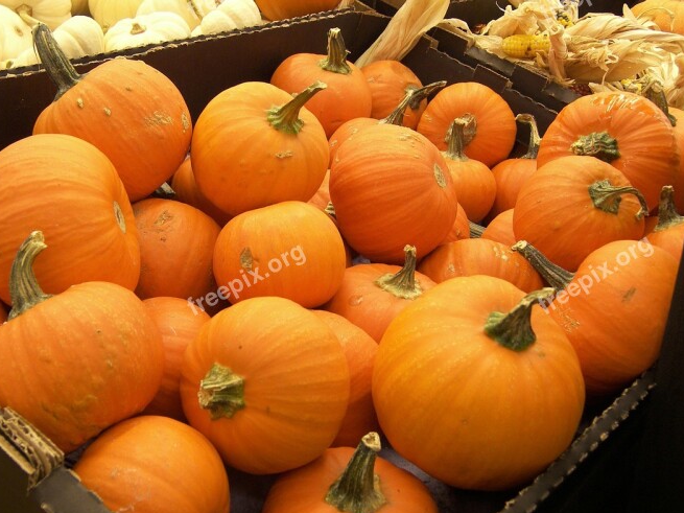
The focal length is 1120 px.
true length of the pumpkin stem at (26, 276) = 67 mm
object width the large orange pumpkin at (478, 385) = 168 mm
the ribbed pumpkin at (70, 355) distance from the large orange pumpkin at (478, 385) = 317 mm
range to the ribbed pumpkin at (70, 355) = 855 mm
